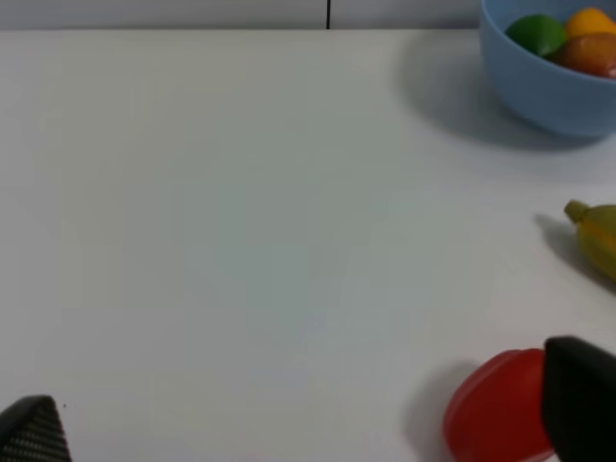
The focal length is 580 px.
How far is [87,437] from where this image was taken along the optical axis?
0.341 meters

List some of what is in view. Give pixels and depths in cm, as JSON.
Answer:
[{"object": "bowl", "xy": [549, 81], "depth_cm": 46.0}]

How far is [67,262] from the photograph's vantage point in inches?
16.70

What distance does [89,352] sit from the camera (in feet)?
1.237

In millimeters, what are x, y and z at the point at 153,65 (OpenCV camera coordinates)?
(-153, -162, 590)

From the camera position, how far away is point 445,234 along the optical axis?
0.452 m

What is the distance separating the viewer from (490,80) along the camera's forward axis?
0.522 m

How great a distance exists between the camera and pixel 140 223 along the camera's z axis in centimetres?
45.1

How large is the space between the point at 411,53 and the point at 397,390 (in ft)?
1.258

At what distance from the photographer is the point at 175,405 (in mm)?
355

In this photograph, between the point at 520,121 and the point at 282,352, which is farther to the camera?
the point at 520,121

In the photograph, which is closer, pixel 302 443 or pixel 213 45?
pixel 302 443

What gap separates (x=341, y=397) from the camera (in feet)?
1.186

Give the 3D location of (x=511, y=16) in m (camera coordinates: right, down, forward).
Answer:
(0.186, -0.191, 0.536)

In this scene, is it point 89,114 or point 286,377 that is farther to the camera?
point 89,114

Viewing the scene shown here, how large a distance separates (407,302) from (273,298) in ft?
0.307

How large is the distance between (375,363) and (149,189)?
0.757ft

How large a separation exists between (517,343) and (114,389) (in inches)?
10.24
